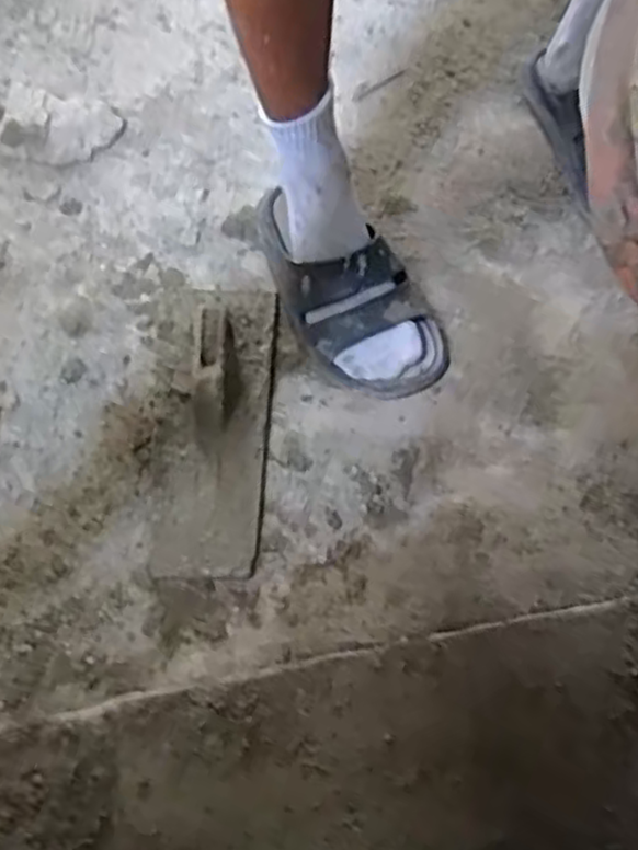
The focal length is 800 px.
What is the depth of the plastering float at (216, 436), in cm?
71.0
